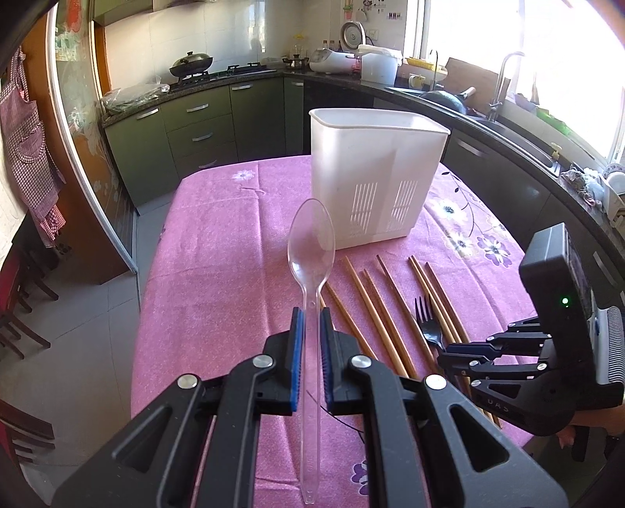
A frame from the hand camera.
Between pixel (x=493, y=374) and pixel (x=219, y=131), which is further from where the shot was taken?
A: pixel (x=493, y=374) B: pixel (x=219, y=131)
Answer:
B
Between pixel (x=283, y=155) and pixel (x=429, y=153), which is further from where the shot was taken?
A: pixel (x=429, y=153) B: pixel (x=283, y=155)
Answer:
B
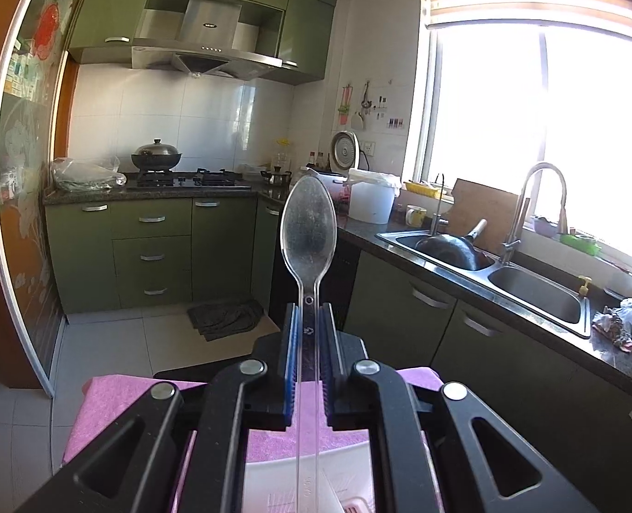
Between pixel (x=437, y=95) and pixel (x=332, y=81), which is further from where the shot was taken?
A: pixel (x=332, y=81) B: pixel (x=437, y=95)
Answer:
A
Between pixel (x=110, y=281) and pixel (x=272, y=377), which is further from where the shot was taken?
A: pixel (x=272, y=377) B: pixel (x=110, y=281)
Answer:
B
